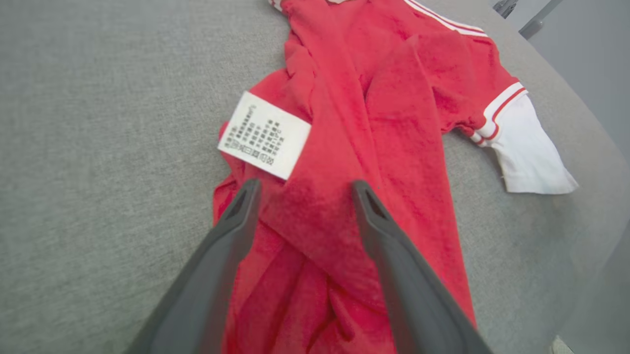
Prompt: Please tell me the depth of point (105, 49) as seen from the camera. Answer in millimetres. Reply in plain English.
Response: Measured from the camera, point (105, 49) is 160mm away.

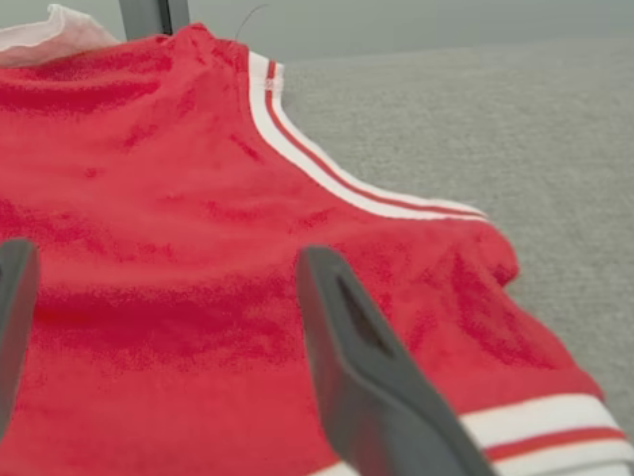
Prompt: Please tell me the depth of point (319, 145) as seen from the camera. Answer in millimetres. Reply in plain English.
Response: Measured from the camera, point (319, 145) is 275mm away.

